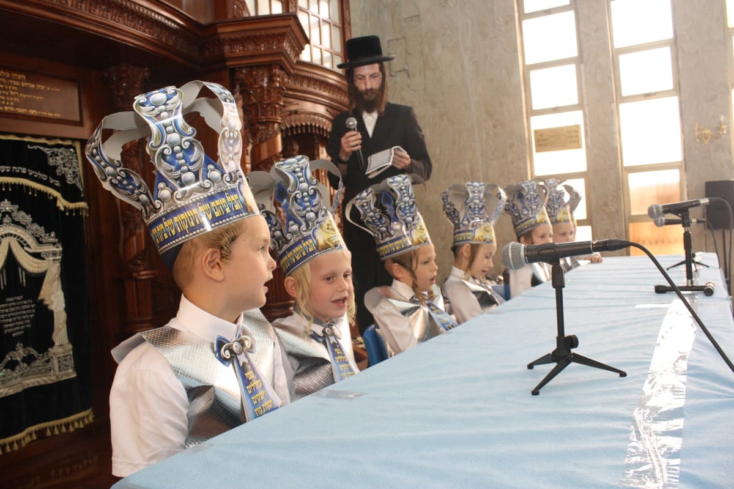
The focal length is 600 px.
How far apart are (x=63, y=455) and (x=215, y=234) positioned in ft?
9.30

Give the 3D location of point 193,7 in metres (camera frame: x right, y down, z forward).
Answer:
(-1.24, -1.69, 4.26)

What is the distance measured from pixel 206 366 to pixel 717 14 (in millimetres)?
7348

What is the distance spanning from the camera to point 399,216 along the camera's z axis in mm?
2658

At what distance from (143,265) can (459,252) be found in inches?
81.4

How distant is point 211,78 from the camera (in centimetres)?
430

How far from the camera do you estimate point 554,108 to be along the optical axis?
7.61 metres

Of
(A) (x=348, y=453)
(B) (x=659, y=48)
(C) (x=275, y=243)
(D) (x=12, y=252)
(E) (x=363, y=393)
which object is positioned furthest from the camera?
(B) (x=659, y=48)

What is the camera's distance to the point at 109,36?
3340 millimetres

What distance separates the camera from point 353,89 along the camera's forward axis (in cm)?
349

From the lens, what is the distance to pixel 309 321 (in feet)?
6.42

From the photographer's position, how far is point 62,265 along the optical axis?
3848 millimetres

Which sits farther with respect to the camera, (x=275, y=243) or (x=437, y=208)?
(x=437, y=208)

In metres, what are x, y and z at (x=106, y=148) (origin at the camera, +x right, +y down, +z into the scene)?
(-0.64, -0.24, 1.46)

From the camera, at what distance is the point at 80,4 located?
3.10 m

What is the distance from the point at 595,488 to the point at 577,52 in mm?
7610

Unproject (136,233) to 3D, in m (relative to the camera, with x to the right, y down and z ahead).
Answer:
(-1.50, -0.07, 3.89)

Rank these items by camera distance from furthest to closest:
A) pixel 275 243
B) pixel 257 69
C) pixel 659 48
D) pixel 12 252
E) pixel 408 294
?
1. pixel 659 48
2. pixel 257 69
3. pixel 12 252
4. pixel 408 294
5. pixel 275 243

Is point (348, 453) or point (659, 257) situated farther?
point (659, 257)

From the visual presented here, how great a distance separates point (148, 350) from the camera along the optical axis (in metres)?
1.34

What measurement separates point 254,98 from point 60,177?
137cm

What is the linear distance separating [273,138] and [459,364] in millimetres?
3157

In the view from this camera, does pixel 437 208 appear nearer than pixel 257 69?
No
